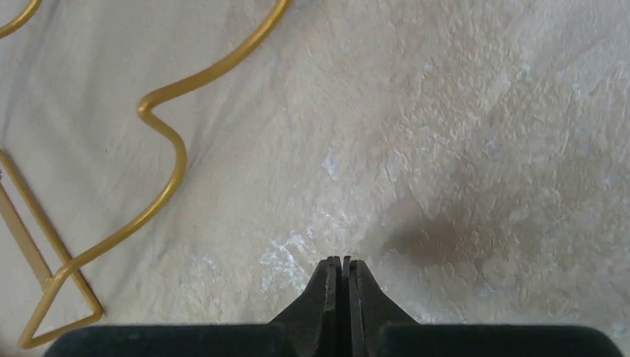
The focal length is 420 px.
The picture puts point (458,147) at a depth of 144 millimeters.
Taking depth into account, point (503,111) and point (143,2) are 187 millimeters apart.
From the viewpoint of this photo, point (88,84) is 255 millimeters away.
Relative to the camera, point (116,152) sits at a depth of 248 millimeters.
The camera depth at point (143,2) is 224 millimeters.
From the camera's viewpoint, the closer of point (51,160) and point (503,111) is point (503,111).
